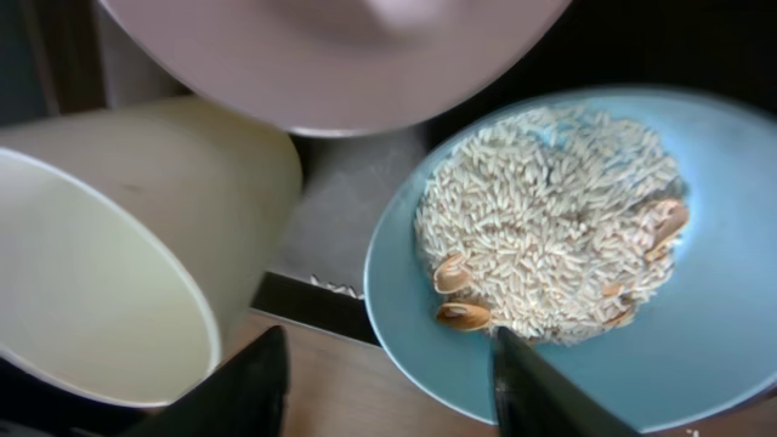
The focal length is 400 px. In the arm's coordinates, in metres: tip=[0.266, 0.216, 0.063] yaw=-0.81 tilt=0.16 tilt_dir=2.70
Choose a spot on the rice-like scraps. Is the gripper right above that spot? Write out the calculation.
Rice-like scraps: at (548, 219)
Where the gripper would land: (410, 231)
Offset right in the picture ≈ 0.051 m
Offset up in the picture ≈ 0.005 m
Picture right, in the arm's axes = (cos(yaw), sin(yaw)) = (cos(-0.81), sin(-0.81)) = (0.689, -0.724)
Picture up, in the arm's axes = (-sin(yaw), cos(yaw)) = (0.724, 0.689)
Move = offset right × picture right + offset up × picture up = 0.051 × (0.689, -0.724) + 0.005 × (0.724, 0.689) = (0.039, -0.033) m
Target = tip + move = (0.266, 0.216) + (0.039, -0.033) = (0.305, 0.183) m
Length of the move = √(0.039² + (-0.033)²) = 0.051 m
Lined up (within 0.02 m)? 0.051 ≥ 0.02, so no
